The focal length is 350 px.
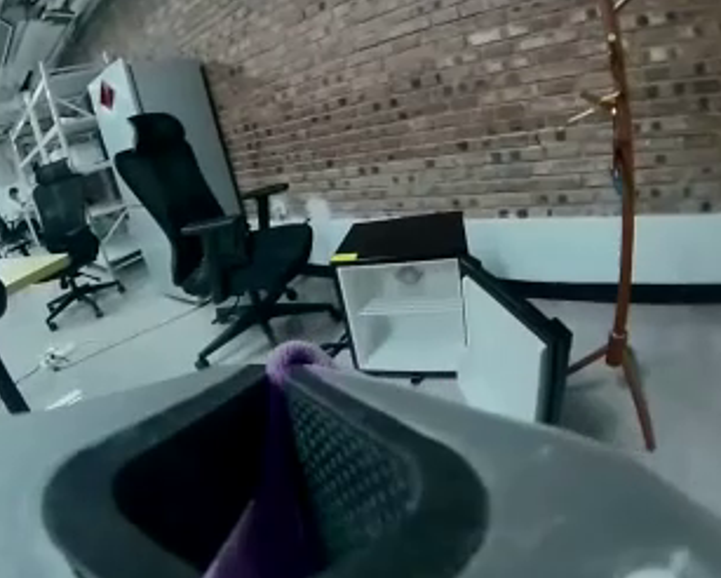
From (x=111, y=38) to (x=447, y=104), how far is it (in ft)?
9.525

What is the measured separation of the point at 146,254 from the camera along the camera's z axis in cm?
209.8

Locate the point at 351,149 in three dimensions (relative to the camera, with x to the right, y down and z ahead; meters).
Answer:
(-0.029, -0.669, 1.632)

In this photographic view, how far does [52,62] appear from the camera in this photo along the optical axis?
2.489 m

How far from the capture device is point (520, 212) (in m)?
1.433

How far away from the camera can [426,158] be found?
1490 mm

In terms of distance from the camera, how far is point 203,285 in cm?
126.0

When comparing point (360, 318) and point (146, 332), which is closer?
point (360, 318)

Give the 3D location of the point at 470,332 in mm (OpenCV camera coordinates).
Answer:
(309, 126, 1037)

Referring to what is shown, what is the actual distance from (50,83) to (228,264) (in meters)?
2.444

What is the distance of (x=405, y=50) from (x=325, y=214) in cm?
96.1

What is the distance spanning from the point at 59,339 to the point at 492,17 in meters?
2.867

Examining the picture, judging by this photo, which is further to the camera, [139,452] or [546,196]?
[546,196]

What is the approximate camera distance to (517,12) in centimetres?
100.5

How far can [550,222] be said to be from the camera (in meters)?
1.390

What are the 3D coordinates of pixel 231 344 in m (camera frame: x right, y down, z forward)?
(-0.596, 0.279, 1.635)

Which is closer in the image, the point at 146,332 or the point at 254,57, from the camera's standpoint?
the point at 254,57

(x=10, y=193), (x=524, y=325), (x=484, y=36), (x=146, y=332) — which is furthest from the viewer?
(x=10, y=193)

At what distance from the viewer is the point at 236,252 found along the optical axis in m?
1.329

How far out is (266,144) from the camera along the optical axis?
1856 millimetres

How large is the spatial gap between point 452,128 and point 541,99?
1.196ft

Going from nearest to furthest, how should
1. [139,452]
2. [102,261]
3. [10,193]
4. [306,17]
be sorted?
[139,452] < [306,17] < [102,261] < [10,193]

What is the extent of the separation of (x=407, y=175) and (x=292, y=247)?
2.054 ft
